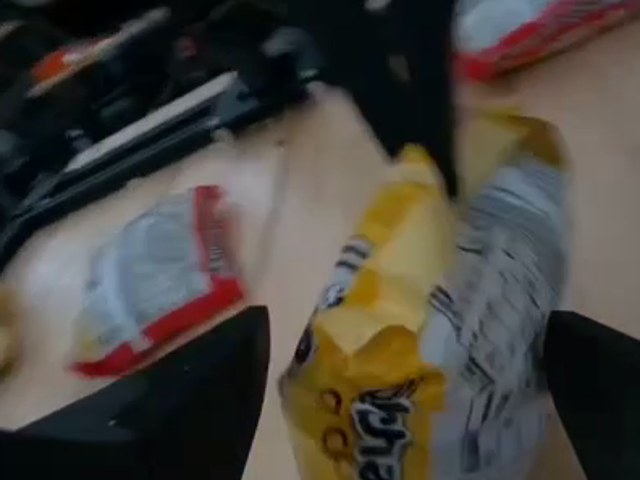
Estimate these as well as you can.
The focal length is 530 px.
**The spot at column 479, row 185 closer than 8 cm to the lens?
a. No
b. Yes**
a. No

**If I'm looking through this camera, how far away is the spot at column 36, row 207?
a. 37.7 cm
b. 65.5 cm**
b. 65.5 cm

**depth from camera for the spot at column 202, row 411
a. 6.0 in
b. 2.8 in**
b. 2.8 in

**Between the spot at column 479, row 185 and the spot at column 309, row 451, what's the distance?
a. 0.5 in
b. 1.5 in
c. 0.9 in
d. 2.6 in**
d. 2.6 in

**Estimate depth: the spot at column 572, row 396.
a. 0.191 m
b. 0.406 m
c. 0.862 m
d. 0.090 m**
d. 0.090 m

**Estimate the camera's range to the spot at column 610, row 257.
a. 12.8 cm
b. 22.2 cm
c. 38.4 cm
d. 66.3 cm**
b. 22.2 cm

